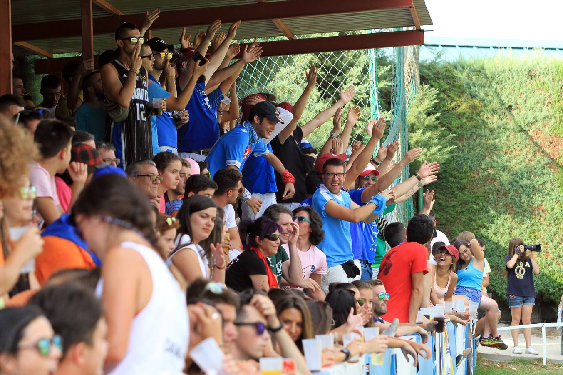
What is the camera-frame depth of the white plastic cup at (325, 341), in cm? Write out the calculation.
Opposite edges: (315, 337), (334, 337)
True span across the line of sight: about 8.5 cm
Span in pixels = 334 - 315 = 19 px
Focal length: about 1410 px
Depth = focal length * true span / span in pixels = 1410 * 8.5 / 19 = 630.8 cm
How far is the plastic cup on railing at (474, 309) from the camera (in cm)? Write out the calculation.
Opposite edges: (473, 302), (472, 319)
True span across the line of sight: about 21.6 cm
Span in pixels = sqrt((473 - 472)^2 + (319 - 302)^2) = 17 px
Depth = focal length * true span / span in pixels = 1410 * 21.6 / 17 = 1791.5 cm
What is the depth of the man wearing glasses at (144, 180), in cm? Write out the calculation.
Opposite edges: (126, 169), (164, 212)
True span across the line of sight: about 33.5 cm
Span in pixels = sqrt((164 - 126)^2 + (212 - 169)^2) = 57 px
Depth = focal length * true span / span in pixels = 1410 * 33.5 / 57 = 828.7 cm
